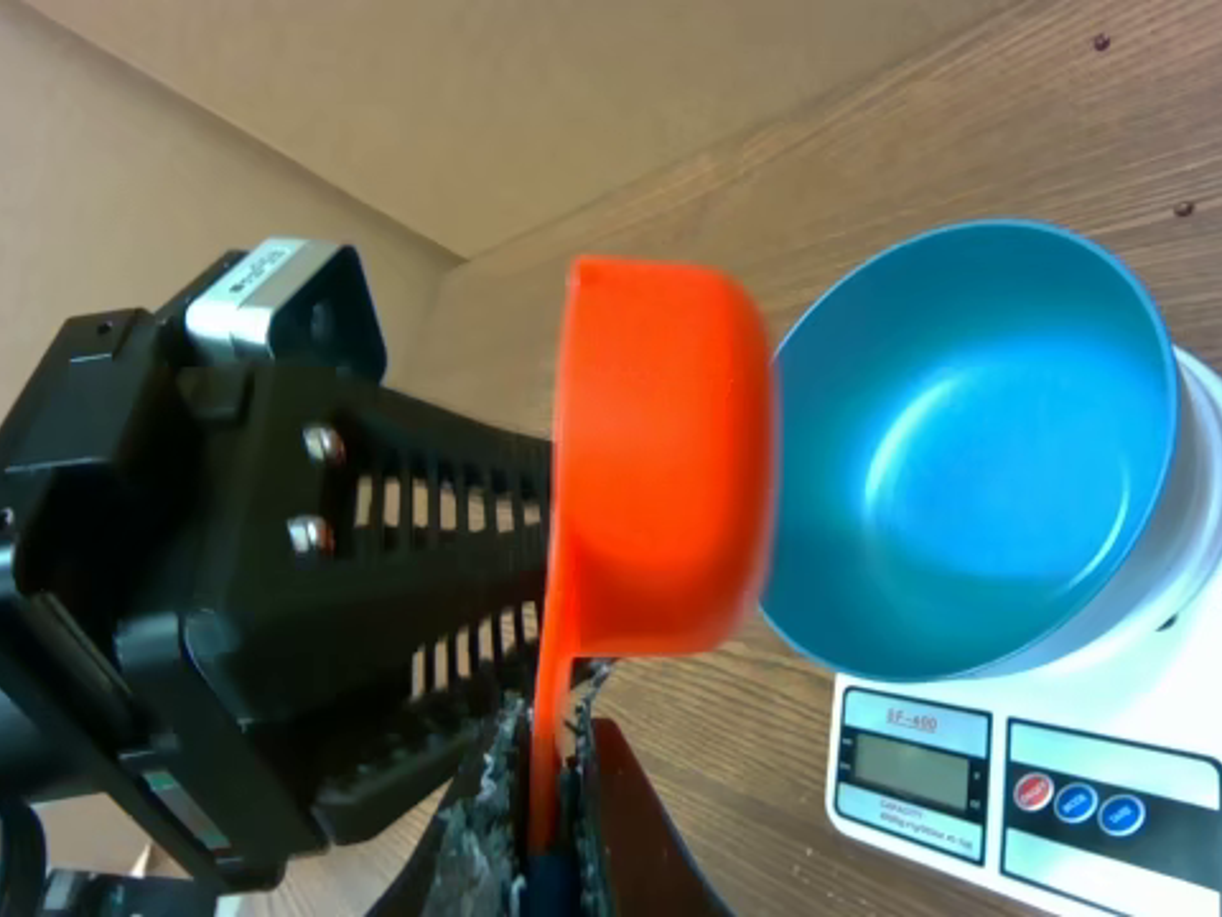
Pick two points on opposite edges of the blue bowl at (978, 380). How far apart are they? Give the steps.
True size ≈ 16.0 cm
Edges: (963, 674), (983, 223)
Apparent size = √((983 - 963)² + (674 - 223)²) = 451 px
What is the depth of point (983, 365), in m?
0.336
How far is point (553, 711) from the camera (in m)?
0.086
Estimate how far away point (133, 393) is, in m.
0.125
